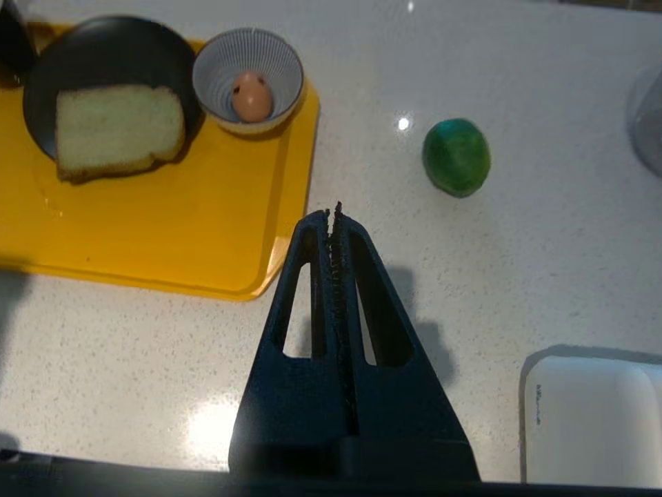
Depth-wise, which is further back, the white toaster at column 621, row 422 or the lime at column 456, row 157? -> The lime.
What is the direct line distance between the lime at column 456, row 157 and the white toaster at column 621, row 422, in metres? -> About 0.261 metres.
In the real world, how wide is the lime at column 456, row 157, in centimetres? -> About 6.7 centimetres.
